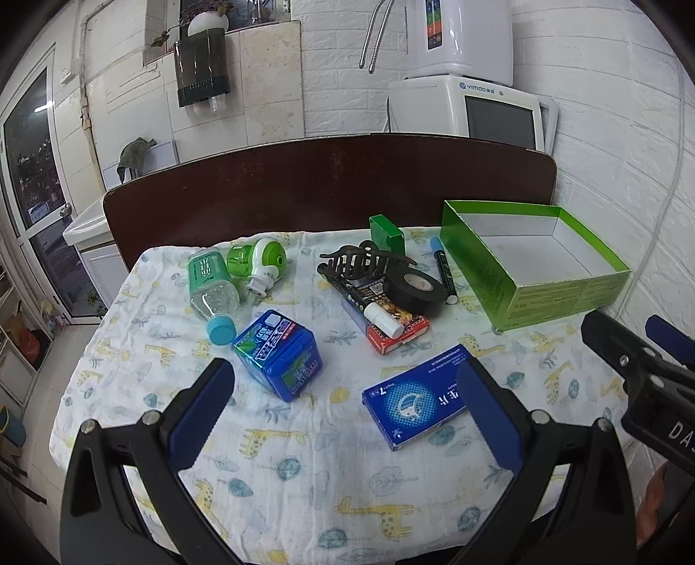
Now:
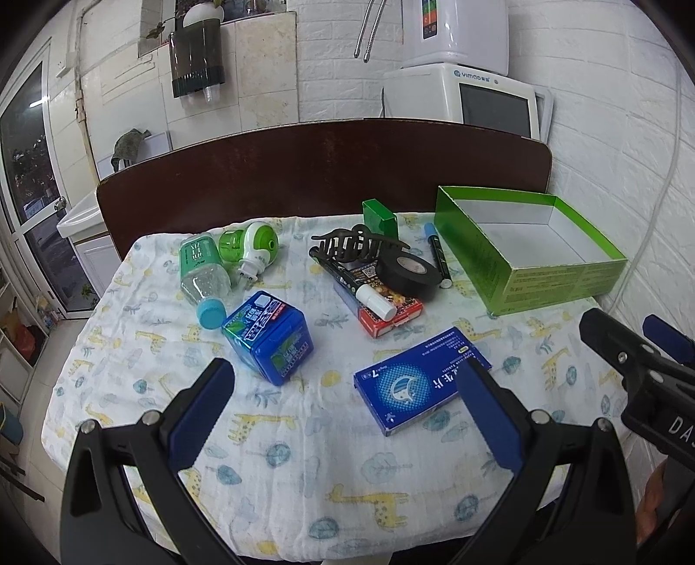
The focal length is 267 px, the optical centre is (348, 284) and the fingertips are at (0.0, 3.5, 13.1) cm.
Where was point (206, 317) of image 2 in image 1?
[216, 334]
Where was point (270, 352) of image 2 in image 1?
[281, 371]
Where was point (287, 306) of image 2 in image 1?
[297, 326]
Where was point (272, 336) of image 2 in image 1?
[283, 356]
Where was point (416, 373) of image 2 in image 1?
[422, 390]
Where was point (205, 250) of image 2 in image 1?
[213, 266]
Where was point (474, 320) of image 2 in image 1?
[480, 336]
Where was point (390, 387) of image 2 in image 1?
[397, 404]
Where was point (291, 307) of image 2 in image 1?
[301, 326]
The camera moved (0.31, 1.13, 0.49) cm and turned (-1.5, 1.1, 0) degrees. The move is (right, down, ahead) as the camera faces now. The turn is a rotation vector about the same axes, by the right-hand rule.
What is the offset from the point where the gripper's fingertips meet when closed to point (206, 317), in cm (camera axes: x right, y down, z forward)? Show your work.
In image 1: (216, 334)
Lens distortion: too large to triangulate
Depth ≈ 23.6 cm
Right of the camera ≈ -14.0 cm
Down from the camera ≈ 3.3 cm
From the fingertips = (right, down, depth) − fingertips = (-14.0, 3.3, 23.6) − (0.0, 3.5, 13.1) = (-14.0, -0.2, 10.5) cm
Would closing now pinch that exact spot? no
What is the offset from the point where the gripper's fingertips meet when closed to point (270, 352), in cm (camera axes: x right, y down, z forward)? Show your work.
In image 1: (281, 371)
Lens distortion: too large to triangulate
Depth ≈ 18.7 cm
Right of the camera ≈ -5.7 cm
Down from the camera ≈ 5.1 cm
From the fingertips = (right, down, depth) − fingertips = (-5.7, 5.1, 18.7) − (0.0, 3.5, 13.1) = (-5.7, 1.6, 5.6) cm
Would closing now pinch that exact spot? no
